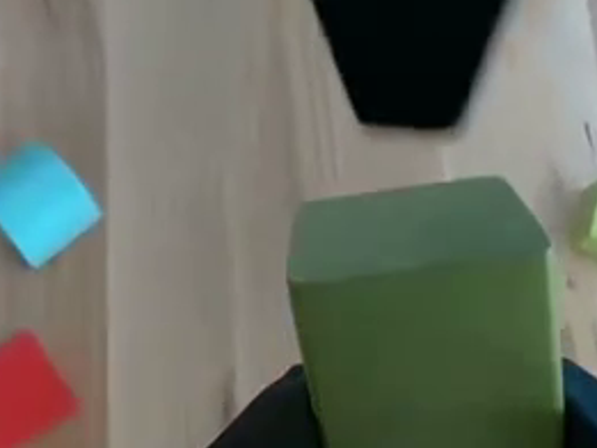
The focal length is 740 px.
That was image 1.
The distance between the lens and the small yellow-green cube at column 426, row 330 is 0.083 m.
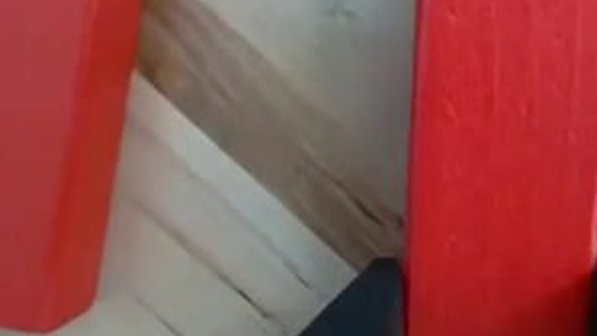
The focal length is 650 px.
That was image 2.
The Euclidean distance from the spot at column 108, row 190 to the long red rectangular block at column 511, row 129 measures 0.064 m.
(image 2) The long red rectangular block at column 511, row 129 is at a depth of 0.083 m.
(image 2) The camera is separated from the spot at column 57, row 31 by 0.095 m.
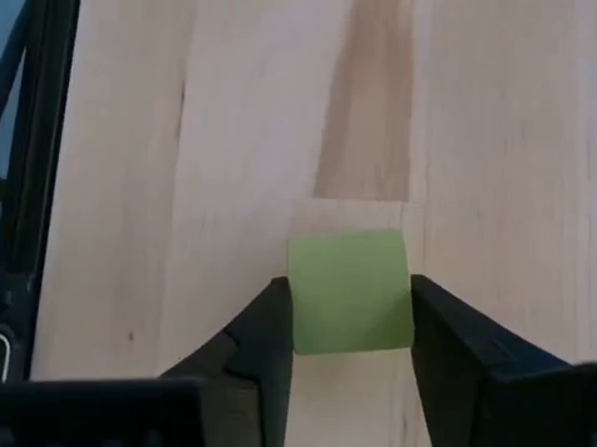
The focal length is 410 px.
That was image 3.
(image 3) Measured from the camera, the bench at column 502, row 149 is 0.122 m away.
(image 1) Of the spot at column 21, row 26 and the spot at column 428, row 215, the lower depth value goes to the spot at column 428, row 215.
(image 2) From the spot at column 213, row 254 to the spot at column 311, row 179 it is 0.021 m.
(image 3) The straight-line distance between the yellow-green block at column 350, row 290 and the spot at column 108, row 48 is 0.130 m.
